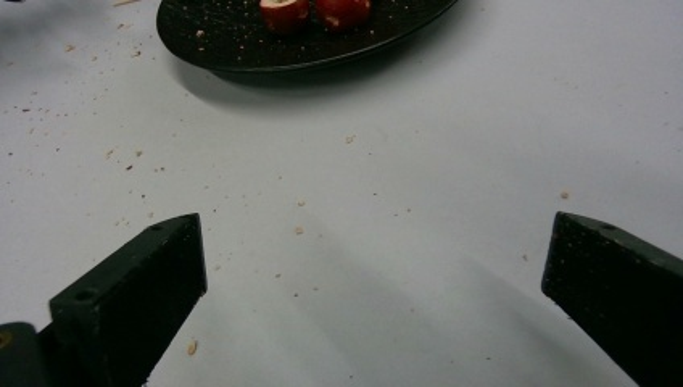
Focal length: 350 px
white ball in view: no
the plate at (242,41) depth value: 20.5 centimeters
